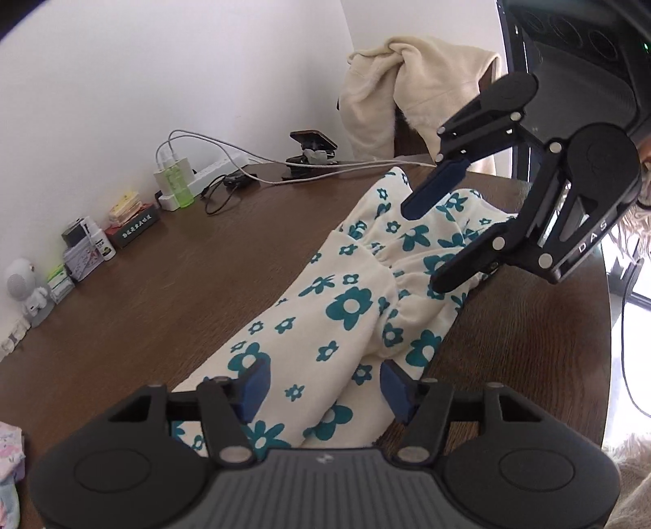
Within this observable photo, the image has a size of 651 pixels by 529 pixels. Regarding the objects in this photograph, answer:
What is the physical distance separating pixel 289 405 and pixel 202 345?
4.65 inches

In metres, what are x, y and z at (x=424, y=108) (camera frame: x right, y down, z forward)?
(0.236, -0.440, 0.591)

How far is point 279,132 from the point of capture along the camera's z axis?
810mm

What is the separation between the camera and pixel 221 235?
0.384 m

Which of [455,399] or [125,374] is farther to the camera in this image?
[125,374]

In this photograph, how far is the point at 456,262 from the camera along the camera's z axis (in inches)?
5.82

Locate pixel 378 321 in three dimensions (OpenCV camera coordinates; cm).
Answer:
(3.1, 1.6, 17.7)

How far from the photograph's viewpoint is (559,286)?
18.7cm

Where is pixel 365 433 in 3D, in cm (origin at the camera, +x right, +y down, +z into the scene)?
(2.1, 7.1, 14.3)

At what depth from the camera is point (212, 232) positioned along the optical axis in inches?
15.75

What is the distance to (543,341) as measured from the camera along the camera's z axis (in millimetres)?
160

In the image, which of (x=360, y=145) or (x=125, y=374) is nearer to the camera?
(x=125, y=374)

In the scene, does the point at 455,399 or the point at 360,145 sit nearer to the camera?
the point at 455,399

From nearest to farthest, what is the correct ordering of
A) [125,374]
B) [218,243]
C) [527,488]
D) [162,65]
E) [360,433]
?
[527,488] → [360,433] → [125,374] → [218,243] → [162,65]

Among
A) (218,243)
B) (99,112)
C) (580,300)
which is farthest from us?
(99,112)

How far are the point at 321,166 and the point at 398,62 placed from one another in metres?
0.463

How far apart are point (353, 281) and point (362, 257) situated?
0.029m

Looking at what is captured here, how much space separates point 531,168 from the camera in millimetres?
879

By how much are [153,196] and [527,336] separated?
28.57 inches

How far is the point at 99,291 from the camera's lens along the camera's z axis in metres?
0.379

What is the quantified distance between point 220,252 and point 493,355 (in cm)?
30.5

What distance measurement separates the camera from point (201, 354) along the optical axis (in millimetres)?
228

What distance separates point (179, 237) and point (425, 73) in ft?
2.145
